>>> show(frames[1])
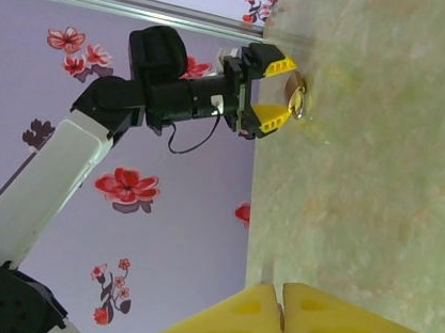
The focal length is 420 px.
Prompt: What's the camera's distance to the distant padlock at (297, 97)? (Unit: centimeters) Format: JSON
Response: {"value_cm": 57.9}

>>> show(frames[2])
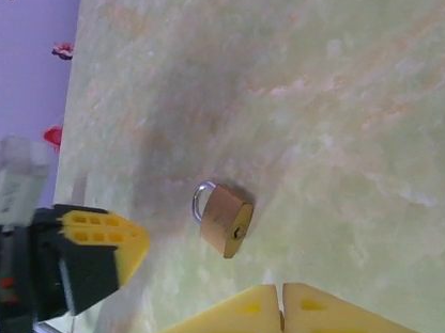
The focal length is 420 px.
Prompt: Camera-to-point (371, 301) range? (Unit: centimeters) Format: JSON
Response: {"value_cm": 23.8}

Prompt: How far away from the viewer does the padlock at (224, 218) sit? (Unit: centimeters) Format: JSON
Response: {"value_cm": 33.1}

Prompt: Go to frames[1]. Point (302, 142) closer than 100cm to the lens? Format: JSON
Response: {"value": true}

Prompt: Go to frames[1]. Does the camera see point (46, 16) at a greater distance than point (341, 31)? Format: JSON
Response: {"value": true}

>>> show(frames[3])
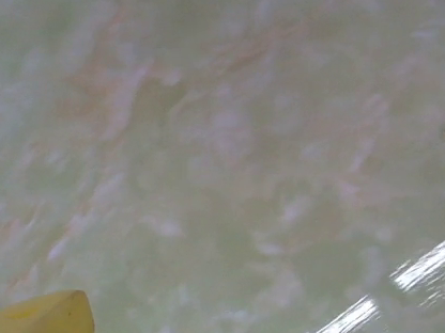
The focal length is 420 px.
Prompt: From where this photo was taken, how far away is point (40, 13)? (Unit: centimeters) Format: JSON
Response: {"value_cm": 27.3}

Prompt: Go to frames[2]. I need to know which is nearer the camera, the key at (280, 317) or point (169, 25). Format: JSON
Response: {"value": "key at (280, 317)"}

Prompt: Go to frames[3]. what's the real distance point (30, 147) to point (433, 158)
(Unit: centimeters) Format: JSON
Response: {"value_cm": 25.1}

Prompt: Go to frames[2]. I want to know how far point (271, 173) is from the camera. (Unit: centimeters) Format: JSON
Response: {"value_cm": 32.0}

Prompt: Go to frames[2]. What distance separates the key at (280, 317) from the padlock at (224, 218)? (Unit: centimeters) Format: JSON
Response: {"value_cm": 25.6}

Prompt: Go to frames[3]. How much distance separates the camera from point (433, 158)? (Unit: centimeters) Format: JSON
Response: {"value_cm": 23.3}

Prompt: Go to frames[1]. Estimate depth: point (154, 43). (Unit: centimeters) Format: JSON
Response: {"value_cm": 54.7}

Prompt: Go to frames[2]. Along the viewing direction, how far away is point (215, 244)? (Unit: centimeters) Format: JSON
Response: {"value_cm": 34.3}

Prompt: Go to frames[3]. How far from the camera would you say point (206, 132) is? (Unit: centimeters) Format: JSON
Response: {"value_cm": 25.8}

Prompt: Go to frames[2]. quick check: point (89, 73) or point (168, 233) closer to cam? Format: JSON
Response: {"value": "point (168, 233)"}

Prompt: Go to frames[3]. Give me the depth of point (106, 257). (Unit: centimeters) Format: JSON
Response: {"value_cm": 27.6}

